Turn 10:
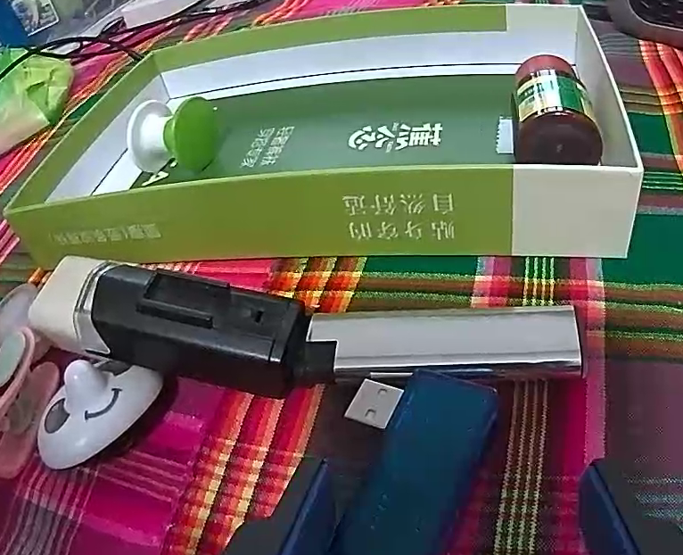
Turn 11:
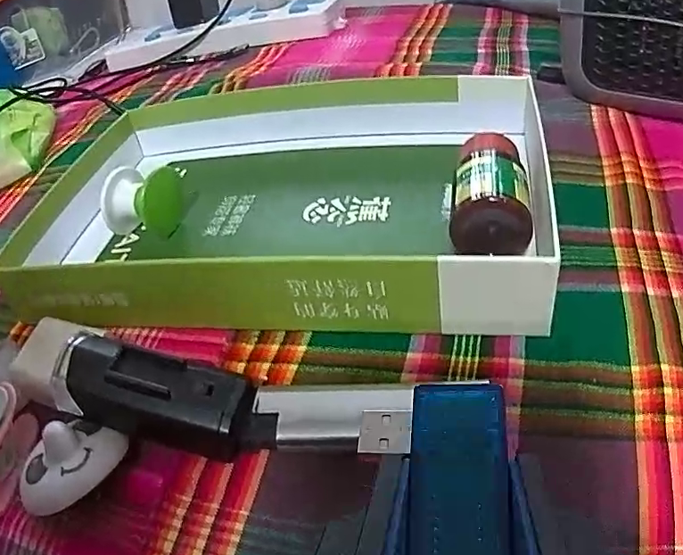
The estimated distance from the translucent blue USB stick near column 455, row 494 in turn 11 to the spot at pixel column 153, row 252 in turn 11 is 20 centimetres.
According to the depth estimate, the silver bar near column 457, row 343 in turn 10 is 14 centimetres from the camera.
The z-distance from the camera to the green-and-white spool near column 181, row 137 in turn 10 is 23 centimetres.
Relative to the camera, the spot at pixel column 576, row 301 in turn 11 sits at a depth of 19 centimetres.
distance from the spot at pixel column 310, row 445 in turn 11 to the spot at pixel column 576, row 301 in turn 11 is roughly 11 centimetres
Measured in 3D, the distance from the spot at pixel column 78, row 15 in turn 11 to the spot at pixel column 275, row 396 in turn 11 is 71 centimetres.
